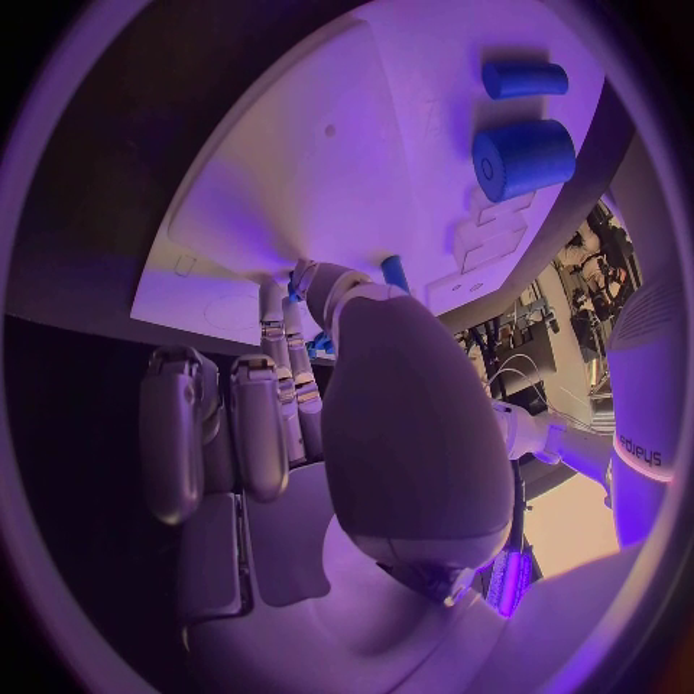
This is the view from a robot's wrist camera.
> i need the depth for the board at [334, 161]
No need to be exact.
8 cm.
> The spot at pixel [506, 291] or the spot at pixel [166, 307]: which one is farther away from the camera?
The spot at pixel [506, 291].
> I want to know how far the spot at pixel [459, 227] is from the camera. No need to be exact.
14 cm.
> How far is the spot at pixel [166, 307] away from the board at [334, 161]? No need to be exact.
17 cm.
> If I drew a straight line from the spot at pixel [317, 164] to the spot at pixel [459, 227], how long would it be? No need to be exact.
13 cm.
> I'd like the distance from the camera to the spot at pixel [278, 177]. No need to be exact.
7 cm.
